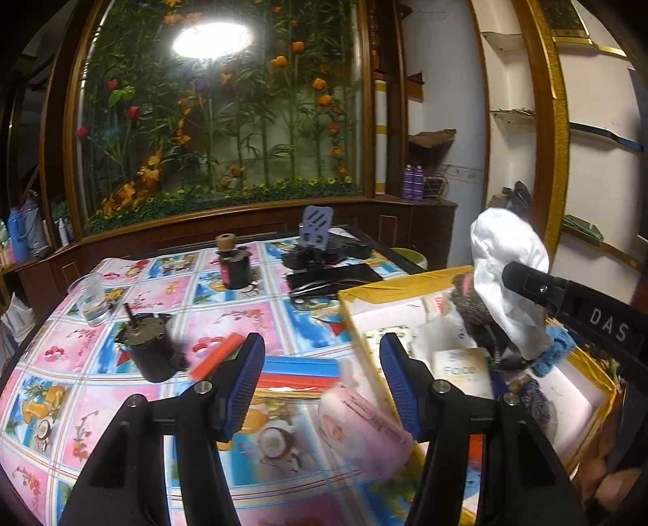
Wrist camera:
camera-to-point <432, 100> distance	1412 mm.
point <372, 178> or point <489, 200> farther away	Point <372, 178>.
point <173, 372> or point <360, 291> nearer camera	Point <173, 372>.
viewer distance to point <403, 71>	1151 mm.
